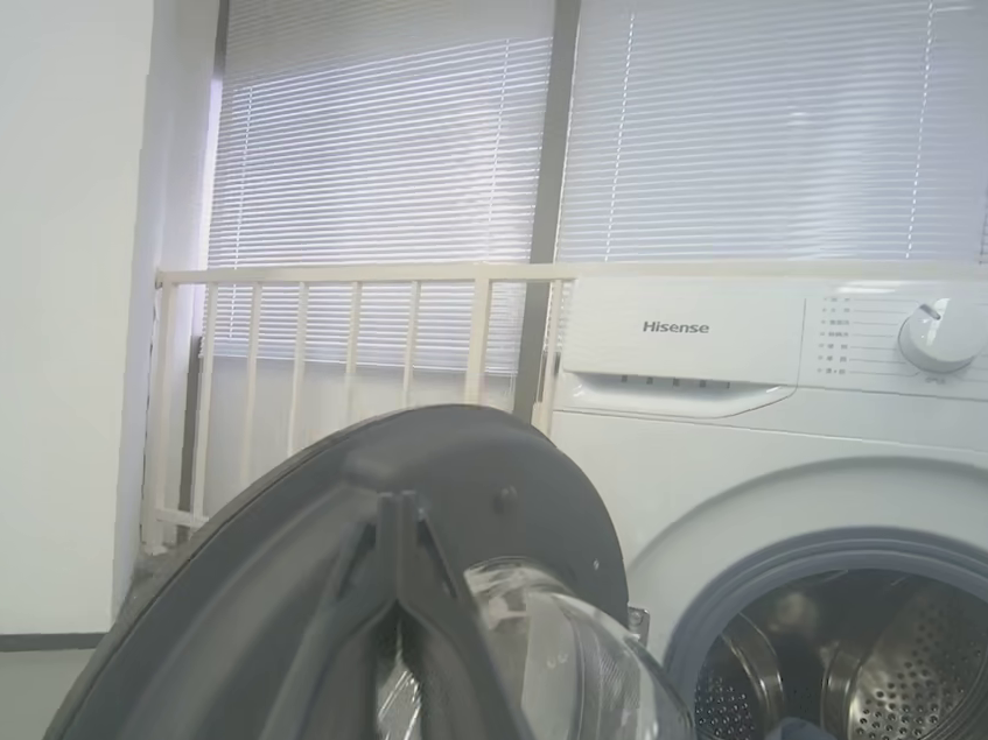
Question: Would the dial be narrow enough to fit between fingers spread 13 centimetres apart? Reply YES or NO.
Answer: YES.

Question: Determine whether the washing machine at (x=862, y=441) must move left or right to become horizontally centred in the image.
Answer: Left.

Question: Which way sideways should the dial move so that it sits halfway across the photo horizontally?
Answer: Left.

